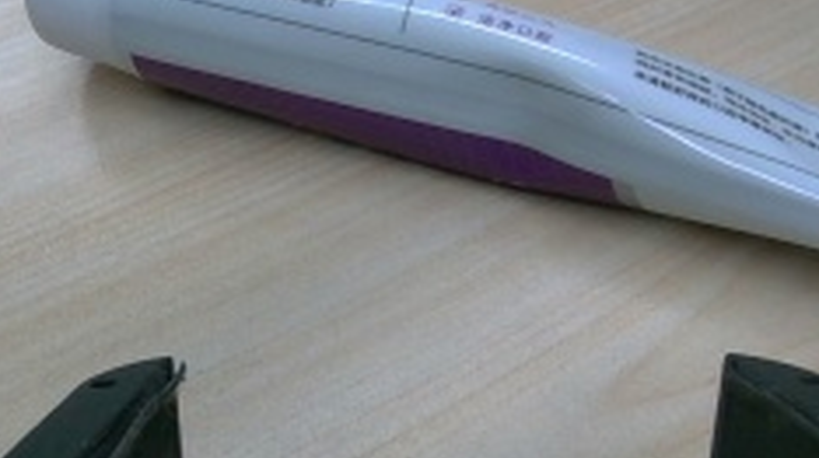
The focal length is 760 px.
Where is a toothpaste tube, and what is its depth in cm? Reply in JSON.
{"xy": [467, 85], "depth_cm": 14.3}
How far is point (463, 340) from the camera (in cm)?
14.2
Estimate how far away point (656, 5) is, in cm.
18.9
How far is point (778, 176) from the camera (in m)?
0.137
